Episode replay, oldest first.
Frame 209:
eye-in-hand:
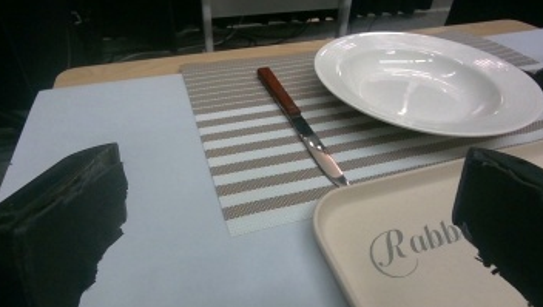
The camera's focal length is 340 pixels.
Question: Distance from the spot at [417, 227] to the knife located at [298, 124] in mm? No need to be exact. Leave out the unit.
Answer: 136

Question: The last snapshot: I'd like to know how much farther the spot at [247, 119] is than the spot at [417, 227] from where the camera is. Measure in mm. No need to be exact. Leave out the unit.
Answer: 96

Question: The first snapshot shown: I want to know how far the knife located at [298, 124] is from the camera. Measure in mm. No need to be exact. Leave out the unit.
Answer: 316

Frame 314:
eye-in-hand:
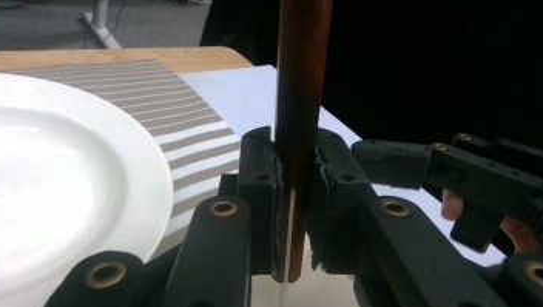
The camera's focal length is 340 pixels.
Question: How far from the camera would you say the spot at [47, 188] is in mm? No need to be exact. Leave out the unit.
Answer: 229

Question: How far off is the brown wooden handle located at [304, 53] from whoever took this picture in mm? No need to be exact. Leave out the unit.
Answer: 77

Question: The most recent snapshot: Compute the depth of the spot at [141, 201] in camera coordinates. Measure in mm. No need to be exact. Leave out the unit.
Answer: 228

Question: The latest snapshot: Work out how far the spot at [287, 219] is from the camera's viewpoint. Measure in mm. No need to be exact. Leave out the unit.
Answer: 92

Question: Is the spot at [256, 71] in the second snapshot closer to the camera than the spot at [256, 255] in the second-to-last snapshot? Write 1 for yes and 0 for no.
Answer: 0

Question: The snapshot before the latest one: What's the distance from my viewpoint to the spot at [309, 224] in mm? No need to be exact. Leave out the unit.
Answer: 234

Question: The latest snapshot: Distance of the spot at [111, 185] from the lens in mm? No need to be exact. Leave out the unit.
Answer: 241

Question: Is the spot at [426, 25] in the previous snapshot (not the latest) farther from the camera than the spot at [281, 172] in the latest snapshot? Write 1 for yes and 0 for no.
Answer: 1

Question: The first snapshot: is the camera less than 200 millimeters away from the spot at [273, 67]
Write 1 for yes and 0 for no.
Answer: 0

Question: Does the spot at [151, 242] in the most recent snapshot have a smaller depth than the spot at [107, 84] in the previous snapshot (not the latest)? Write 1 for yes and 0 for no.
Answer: 1

